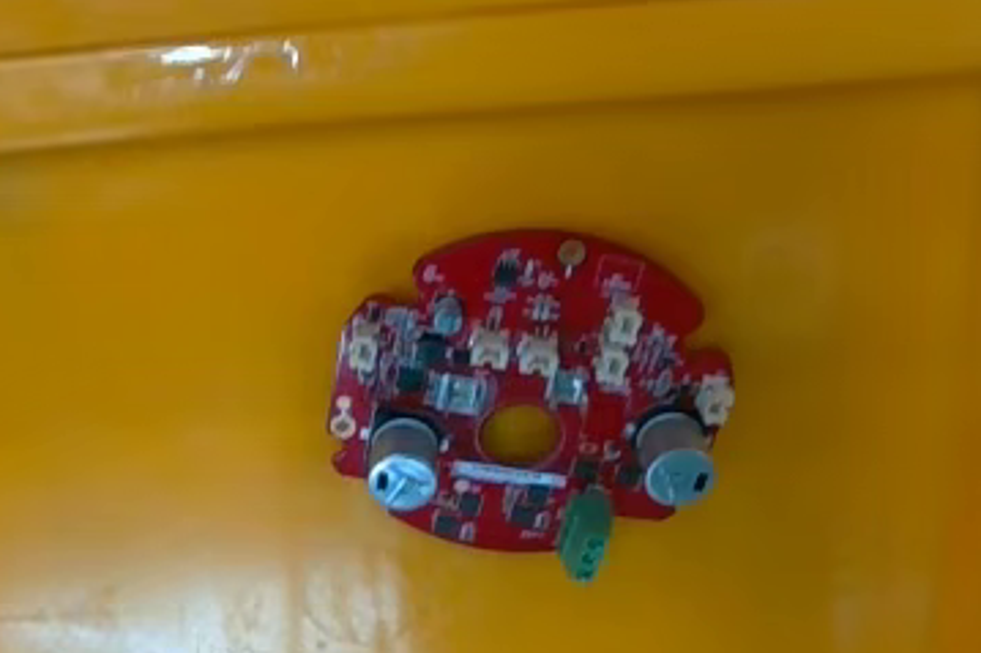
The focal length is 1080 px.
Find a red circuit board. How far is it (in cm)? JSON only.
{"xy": [526, 397], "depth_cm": 24.8}
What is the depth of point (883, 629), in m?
0.286
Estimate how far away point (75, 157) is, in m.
0.237
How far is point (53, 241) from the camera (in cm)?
24.4
